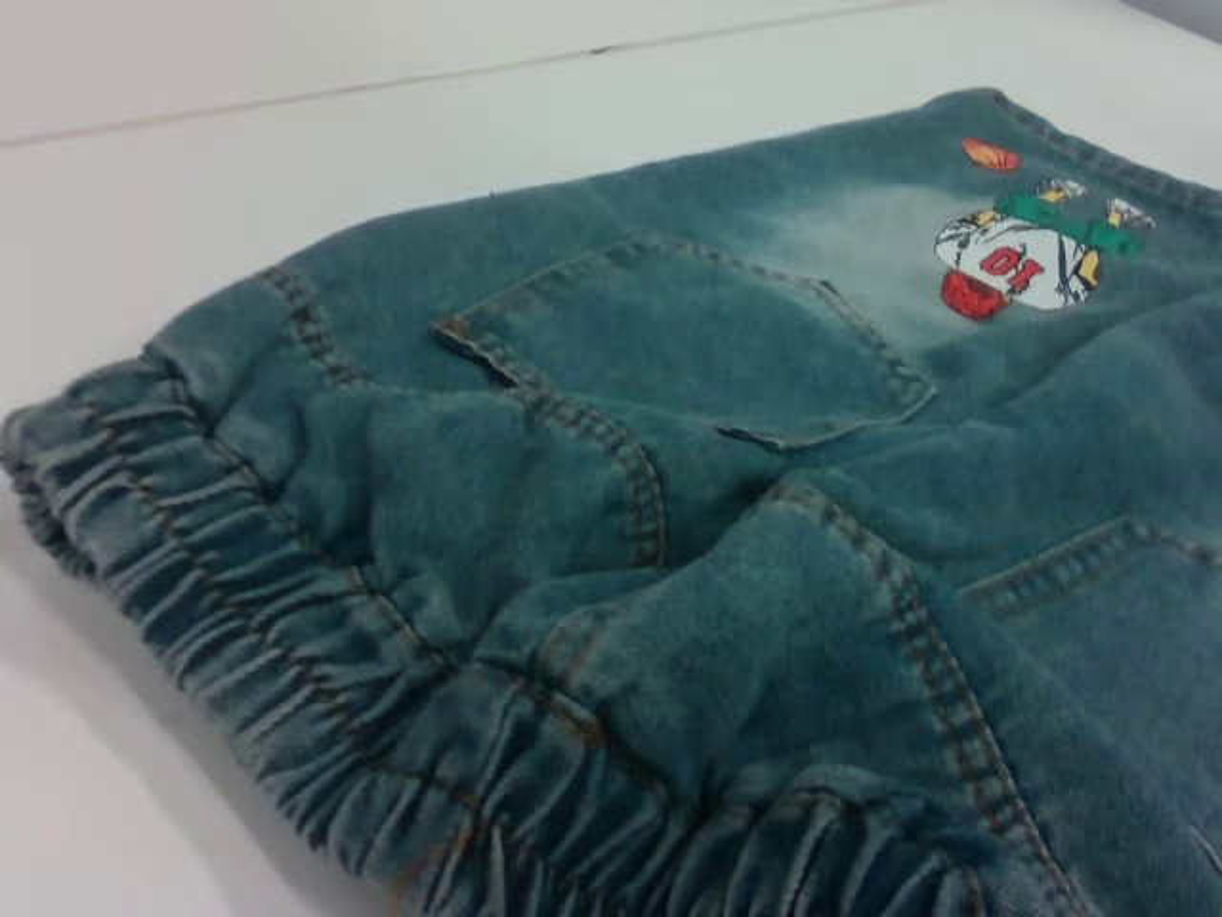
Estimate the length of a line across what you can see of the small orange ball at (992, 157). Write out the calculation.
Real size ~ 2.6 cm
Edge pixels: (962, 147), (1019, 166)
Size in the image = sqrt((1019 - 962)**2 + (166 - 147)**2) = 60 px
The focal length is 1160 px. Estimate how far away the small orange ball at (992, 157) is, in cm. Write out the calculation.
Distance = focal length * real size / size in the image = 1160 * 2.6 / 60 = 50.3 cm
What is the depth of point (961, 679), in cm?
25.7
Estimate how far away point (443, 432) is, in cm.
29.5
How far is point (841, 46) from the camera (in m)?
0.625
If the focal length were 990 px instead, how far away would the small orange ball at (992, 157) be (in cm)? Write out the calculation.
Distance = focal length * real size / size in the image = 990 * 2.6 / 60 = 42.9 cm
